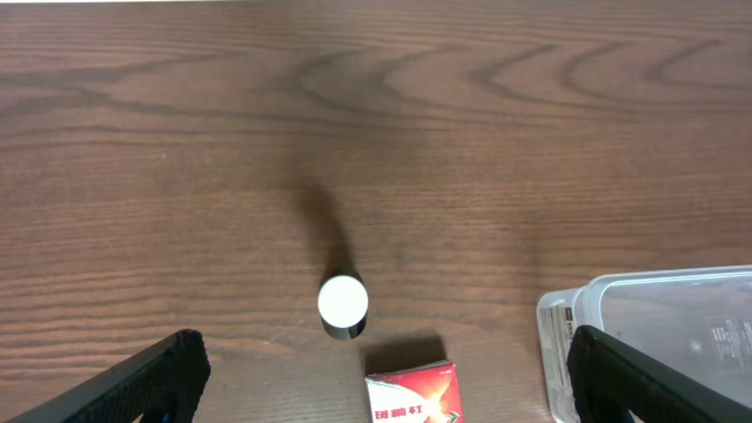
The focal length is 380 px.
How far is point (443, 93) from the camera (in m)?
0.39
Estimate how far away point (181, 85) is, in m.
0.37
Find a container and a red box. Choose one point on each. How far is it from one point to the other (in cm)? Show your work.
Container: pixel (675, 311), depth: about 35.4 cm
Red box: pixel (414, 395), depth: about 28.4 cm
Offset in the image plane: about 25.5 cm
Depth offset = 35.4 - 28.4 = 7.0 cm
Distance = sqrt(offset in the image plane^2 + depth offset^2) = sqrt(25.5^2 + 7.0^2) = 26.4 cm
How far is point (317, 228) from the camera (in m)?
0.34
